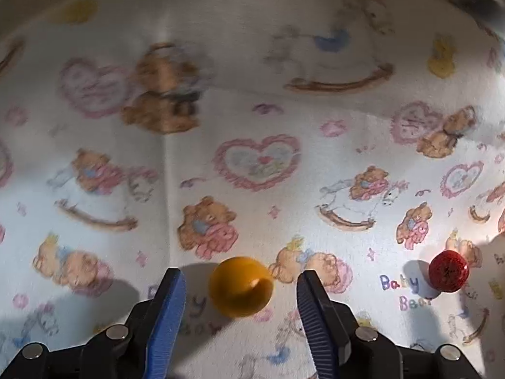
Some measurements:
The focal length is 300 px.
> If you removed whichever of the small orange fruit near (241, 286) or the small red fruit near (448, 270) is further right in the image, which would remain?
the small orange fruit
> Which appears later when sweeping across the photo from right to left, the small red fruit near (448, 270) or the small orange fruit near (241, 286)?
the small orange fruit
